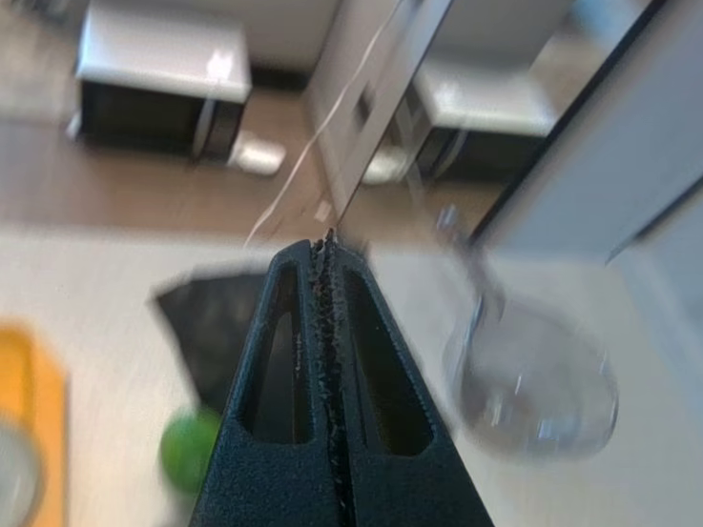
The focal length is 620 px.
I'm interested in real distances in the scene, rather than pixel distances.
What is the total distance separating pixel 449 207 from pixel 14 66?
1560 millimetres

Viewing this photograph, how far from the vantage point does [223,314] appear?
682 millimetres

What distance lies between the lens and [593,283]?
0.95 m

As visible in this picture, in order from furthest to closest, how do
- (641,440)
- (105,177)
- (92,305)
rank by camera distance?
(105,177), (641,440), (92,305)

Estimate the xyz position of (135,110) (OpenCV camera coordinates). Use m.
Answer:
(-0.663, -0.473, 1.841)

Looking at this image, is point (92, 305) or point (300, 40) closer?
point (92, 305)

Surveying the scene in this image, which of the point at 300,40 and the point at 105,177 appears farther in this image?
the point at 300,40

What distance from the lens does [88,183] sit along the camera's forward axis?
1781 millimetres

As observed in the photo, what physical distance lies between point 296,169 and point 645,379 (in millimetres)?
1522

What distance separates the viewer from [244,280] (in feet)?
2.37

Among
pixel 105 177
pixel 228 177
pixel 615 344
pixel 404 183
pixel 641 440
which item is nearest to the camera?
pixel 641 440

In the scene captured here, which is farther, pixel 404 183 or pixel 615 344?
pixel 404 183

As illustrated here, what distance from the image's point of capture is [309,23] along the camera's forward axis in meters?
2.19

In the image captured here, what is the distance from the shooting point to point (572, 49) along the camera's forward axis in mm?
3422

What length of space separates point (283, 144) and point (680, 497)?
1.79 metres

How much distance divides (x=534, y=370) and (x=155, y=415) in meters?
0.43

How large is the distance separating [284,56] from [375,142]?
658mm

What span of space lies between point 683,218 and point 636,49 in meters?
0.28

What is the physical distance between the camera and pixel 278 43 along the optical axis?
87.22 inches

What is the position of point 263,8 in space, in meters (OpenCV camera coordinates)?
(-0.302, -0.860, 2.098)

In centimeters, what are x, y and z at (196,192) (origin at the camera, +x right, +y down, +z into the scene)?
(-49.7, -22.9, 192.7)

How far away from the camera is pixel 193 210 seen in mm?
1874

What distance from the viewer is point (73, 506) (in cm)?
50.3
